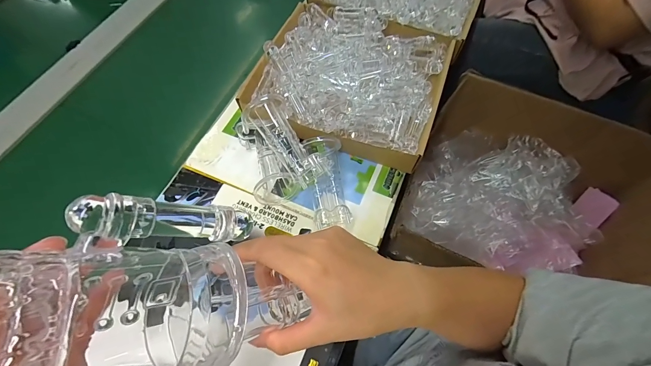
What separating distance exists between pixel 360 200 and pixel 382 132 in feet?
0.371

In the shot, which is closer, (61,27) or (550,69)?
(550,69)

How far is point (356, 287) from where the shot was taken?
0.213m

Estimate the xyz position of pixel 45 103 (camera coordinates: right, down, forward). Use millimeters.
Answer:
(-541, -154, 574)

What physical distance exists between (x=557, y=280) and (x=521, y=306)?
42 millimetres

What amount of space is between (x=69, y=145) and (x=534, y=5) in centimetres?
114.2

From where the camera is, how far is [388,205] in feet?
1.487

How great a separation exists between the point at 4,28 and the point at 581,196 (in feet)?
5.154

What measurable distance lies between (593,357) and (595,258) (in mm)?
806

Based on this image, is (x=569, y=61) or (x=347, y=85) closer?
(x=347, y=85)

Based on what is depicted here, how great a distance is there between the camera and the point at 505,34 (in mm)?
734

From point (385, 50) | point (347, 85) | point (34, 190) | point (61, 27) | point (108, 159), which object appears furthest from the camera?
point (61, 27)

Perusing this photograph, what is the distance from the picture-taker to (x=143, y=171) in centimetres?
79.6

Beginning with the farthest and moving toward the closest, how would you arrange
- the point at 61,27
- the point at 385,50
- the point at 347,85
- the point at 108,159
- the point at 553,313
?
1. the point at 61,27
2. the point at 108,159
3. the point at 385,50
4. the point at 347,85
5. the point at 553,313

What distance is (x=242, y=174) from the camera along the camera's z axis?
1.560 ft

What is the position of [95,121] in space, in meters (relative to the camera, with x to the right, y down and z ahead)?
(-0.514, -0.138, 0.663)

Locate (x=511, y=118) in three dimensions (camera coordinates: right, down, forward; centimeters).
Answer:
(46.8, -16.4, 74.8)

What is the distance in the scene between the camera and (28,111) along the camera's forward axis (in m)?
0.559

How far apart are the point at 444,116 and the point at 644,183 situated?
439 mm

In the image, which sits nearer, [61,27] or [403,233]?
[403,233]

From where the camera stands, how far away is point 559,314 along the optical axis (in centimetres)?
26.1

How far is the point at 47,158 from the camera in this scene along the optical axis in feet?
1.941

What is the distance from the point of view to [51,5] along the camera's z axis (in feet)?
2.644
